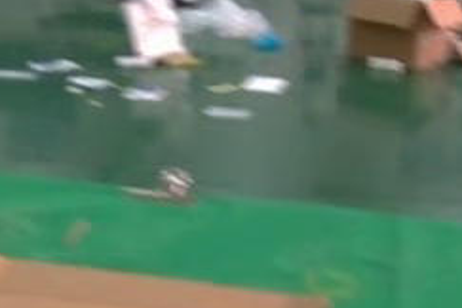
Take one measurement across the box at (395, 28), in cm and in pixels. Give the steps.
Physical span ~ 57.8 cm
Opposite edges: (350, 23), (451, 36)
Span in the image = sqrt((451 - 350)**2 + (36 - 23)**2) = 102 px
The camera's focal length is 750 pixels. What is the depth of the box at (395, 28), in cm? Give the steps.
Distance from the camera = focal length * physical span / span in the image = 750 * 57.8 / 102 = 425.0 cm
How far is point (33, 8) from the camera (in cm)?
489.0
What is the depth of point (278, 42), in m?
4.478
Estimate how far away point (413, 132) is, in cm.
325.8
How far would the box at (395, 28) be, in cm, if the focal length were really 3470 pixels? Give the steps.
Distance from the camera = focal length * physical span / span in the image = 3470 * 57.8 / 102 = 1966.3 cm
